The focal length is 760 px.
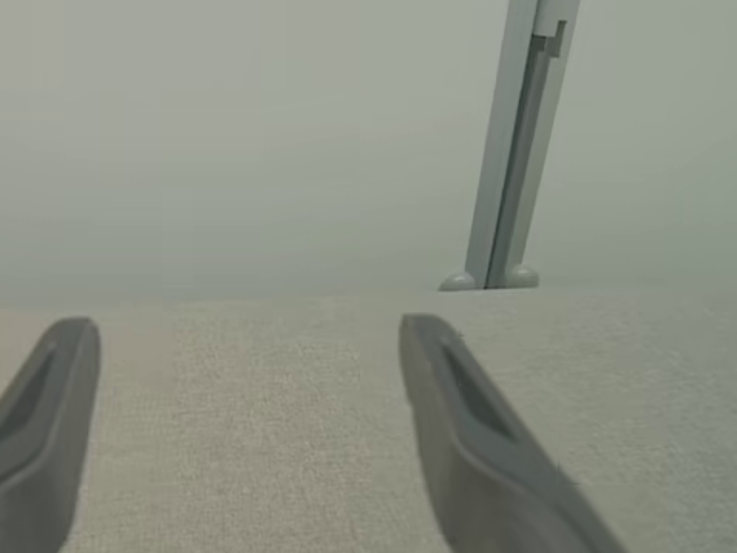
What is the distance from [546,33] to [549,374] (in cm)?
44.6

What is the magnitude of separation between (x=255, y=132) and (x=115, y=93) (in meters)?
0.134

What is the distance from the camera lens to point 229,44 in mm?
668

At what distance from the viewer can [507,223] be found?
0.840m

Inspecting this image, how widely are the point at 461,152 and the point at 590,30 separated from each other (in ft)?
0.551

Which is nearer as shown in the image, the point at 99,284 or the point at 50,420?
the point at 50,420

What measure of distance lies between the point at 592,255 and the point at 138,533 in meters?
0.694

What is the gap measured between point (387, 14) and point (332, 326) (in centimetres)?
36.0

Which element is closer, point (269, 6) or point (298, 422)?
point (298, 422)

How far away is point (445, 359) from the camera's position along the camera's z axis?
100 mm

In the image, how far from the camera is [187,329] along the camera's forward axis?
17.30 inches

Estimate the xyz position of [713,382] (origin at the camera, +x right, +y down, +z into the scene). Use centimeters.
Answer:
(18.7, 5.8, 44.0)

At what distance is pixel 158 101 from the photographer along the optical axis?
669 millimetres

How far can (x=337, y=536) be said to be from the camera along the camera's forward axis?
0.299m

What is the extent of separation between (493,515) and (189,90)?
2.128 ft

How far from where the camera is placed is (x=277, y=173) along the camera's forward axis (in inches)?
28.76

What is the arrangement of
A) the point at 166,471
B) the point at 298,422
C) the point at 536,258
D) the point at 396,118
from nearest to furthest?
1. the point at 166,471
2. the point at 298,422
3. the point at 396,118
4. the point at 536,258

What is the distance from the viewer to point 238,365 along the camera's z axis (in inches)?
15.98

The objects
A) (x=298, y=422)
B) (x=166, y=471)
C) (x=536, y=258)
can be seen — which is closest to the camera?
(x=166, y=471)

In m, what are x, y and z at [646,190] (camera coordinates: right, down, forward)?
(0.295, -0.091, 0.857)

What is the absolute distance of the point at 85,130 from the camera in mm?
661

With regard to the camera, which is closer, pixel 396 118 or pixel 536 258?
pixel 396 118

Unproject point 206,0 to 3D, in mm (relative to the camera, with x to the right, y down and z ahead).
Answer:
(-141, -240, 647)
